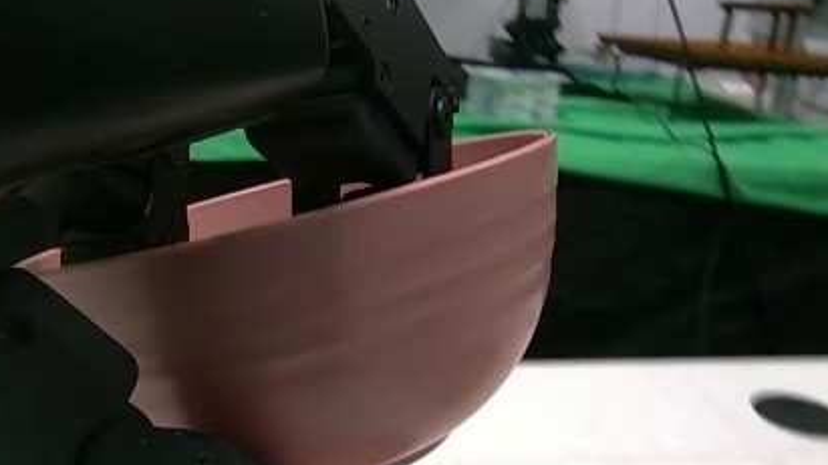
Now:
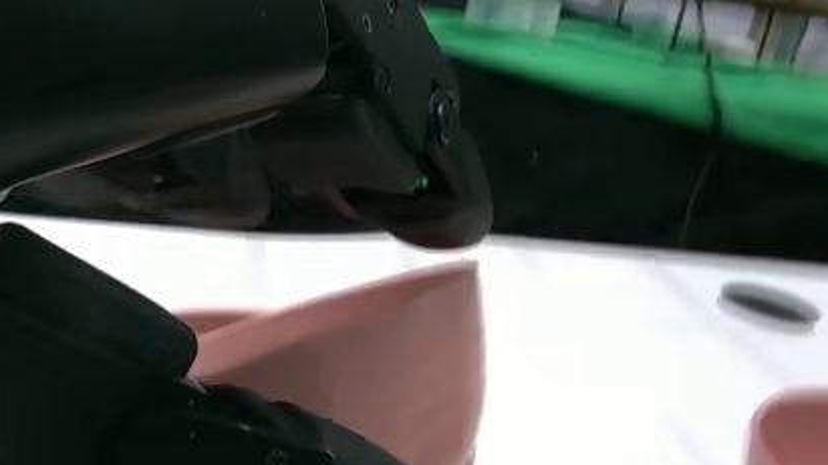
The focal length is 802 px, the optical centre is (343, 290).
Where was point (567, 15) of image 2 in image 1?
[565, 92]
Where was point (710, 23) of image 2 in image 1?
[705, 89]
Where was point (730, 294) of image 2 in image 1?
[760, 404]
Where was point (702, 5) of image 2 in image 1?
[695, 73]
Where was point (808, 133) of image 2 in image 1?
[817, 197]
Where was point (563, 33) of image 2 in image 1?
[564, 113]
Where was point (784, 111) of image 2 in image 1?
[791, 179]
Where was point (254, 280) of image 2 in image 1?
hidden
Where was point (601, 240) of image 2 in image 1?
[621, 319]
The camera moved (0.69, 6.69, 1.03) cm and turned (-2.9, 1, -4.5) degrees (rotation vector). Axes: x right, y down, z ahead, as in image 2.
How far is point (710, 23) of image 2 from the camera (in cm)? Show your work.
Match in image 1: (705, 89)
Lens distortion: small
With the camera's turn undone = (705, 89) rotated by (2.9, -1, 4.5) degrees = (709, 76)
Shift in y = 76 - 23 = 53 px
Pixels from centre = 76 - 290 = -214 px
Depth = (focal length · move down - pixels from centre · move ahead) / shift = (802 · 6.69 - (-214) · 1.03) / 53 = (5365.38 - (-220.42)) / 53 = 5585.8 / 53 = 105.4 cm
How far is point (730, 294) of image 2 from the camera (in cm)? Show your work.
Match in image 1: (760, 404)
Lens distortion: small
With the camera's turn undone = (760, 404) rotated by (2.9, -1, 4.5) degrees = (731, 393)
Shift in y = 393 - 294 = 99 px
Pixels from centre = 393 - 290 = 103 px
Depth = (focal length · move down - pixels from centre · move ahead) / shift = (802 · 6.69 - 103 · 1.03) / 99 = (5365.38 - 106.09) / 99 = 5259.29 / 99 = 53.1 cm
